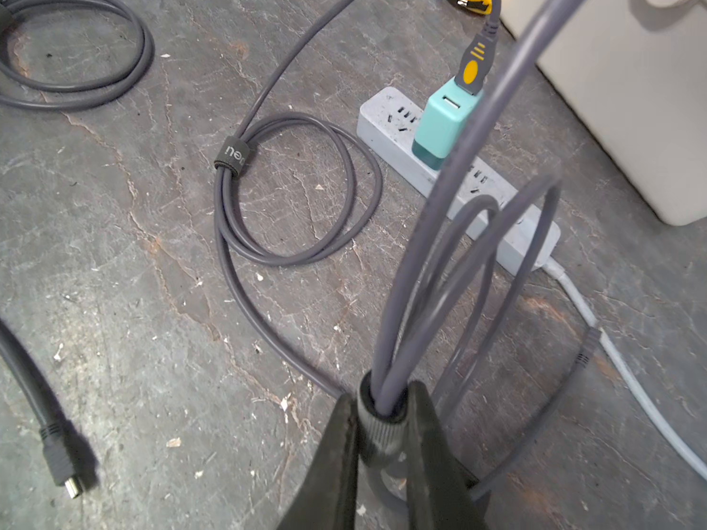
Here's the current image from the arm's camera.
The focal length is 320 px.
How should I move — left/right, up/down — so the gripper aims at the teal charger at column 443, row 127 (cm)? 4.2 to the right, then 5.5 up
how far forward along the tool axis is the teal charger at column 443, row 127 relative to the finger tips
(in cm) 15.1
